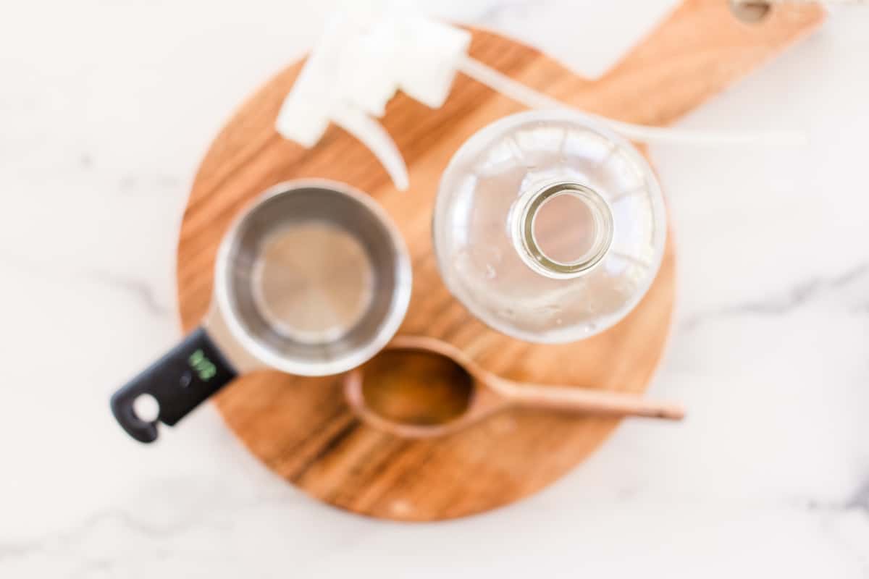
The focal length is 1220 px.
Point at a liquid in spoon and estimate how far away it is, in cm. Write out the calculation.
Position in the image: (416, 387)
Endpoints: (362, 380), (473, 394)
Span in pixels = √((473 − 362)² + (394 − 380)²) = 112 px
True span ≈ 4.1 cm
Depth = focal length × true span / span in pixels = 1220 × 4.1 / 112 = 44.7 cm
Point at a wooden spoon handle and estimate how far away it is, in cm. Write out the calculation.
Position in the image: (586, 400)
Endpoints: (490, 384), (683, 412)
Span in pixels = √((683 − 490)² + (412 − 384)²) = 195 px
True span ≈ 7.0 cm
Depth = focal length × true span / span in pixels = 1220 × 7.0 / 195 = 43.8 cm
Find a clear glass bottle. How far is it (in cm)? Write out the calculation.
Position in the image: (549, 226)
Endpoints: (455, 153), (639, 297)
Span in pixels = √((639 − 455)² + (297 − 153)²) = 234 px
True span ≈ 7.3 cm
Depth = focal length × true span / span in pixels = 1220 × 7.3 / 234 = 38.1 cm
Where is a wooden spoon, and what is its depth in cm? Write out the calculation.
Position in the image: (464, 393)
Endpoints: (344, 383), (683, 412)
Span in pixels = √((683 − 344)² + (412 − 383)²) = 340 px
True span ≈ 12.4 cm
Depth = focal length × true span / span in pixels = 1220 × 12.4 / 340 = 44.5 cm
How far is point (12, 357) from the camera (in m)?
0.49
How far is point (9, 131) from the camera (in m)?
0.48
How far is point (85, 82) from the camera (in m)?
0.48
